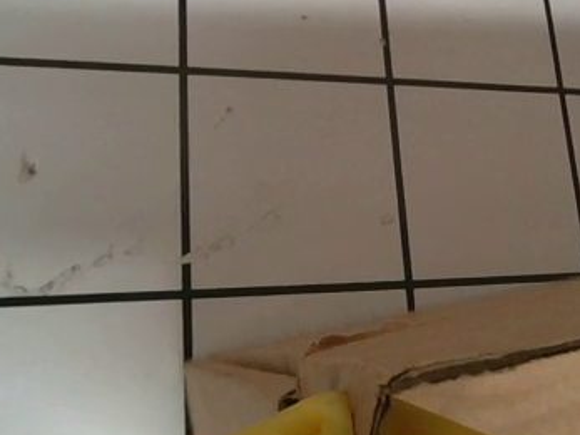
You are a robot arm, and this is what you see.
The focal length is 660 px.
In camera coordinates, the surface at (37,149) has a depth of 28 centimetres.
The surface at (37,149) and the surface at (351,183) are 14 centimetres apart.
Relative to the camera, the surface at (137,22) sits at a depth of 30 centimetres.
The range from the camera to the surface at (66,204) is 28 centimetres.
